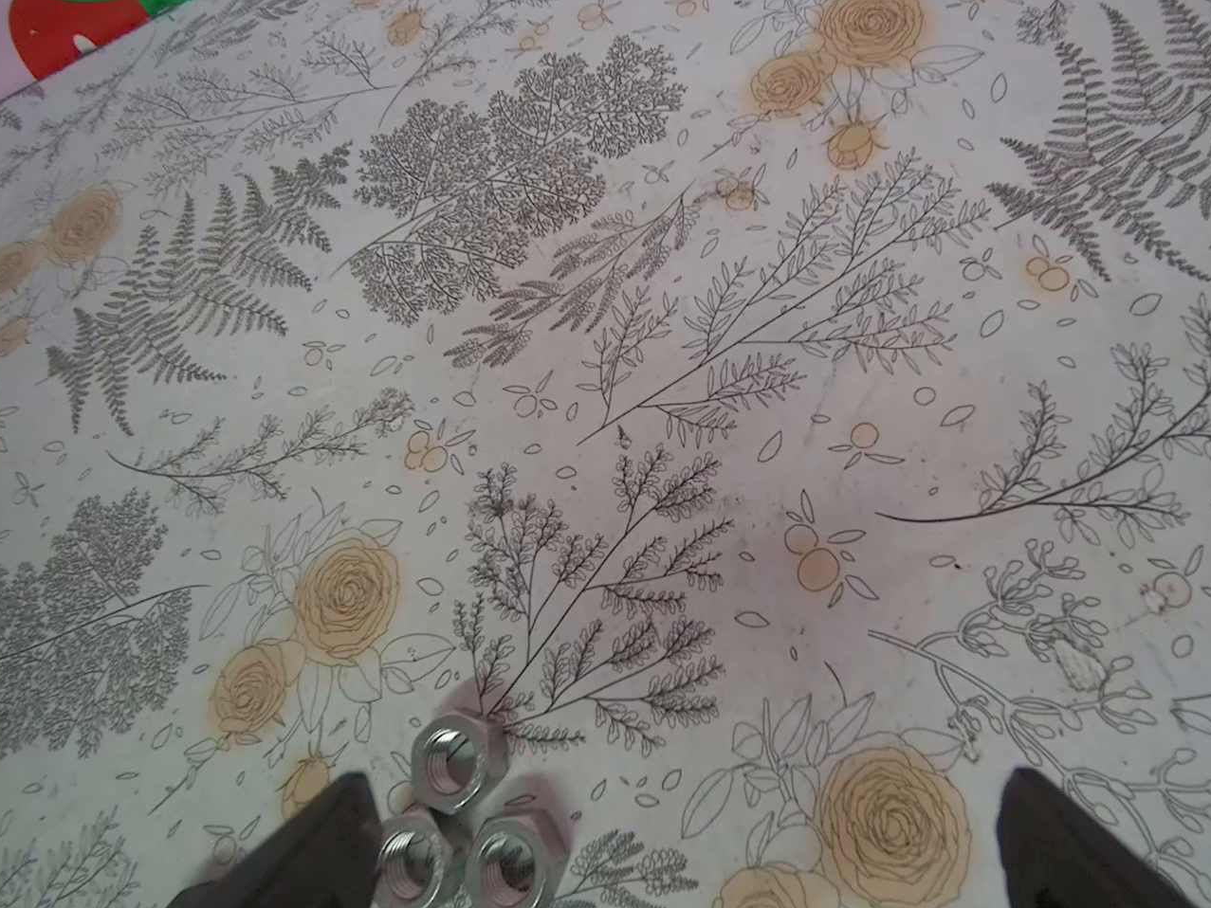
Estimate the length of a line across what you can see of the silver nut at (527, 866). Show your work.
True size ≈ 2.6 cm
Edge pixels: (468, 866), (565, 866)
Apparent size = 565 - 468 = 97 px
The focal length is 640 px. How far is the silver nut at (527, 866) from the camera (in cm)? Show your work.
Distance from the camera = focal length · true size / apparent size = 640 · 2.6 / 97 = 17.2 cm
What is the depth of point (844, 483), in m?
0.200
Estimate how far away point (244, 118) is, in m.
0.307
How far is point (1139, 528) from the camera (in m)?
0.181
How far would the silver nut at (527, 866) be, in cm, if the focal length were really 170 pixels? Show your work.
Distance from the camera = focal length · true size / apparent size = 170 · 2.6 / 97 = 4.6 cm
